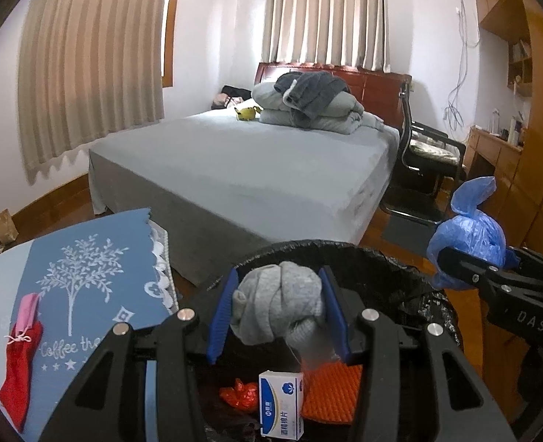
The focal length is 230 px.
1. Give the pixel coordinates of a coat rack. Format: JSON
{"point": null}
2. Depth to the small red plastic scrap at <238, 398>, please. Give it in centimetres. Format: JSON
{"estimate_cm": 23.4}
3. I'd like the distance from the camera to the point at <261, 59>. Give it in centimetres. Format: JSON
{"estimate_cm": 225.0}
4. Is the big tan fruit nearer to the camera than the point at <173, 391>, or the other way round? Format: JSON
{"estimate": null}
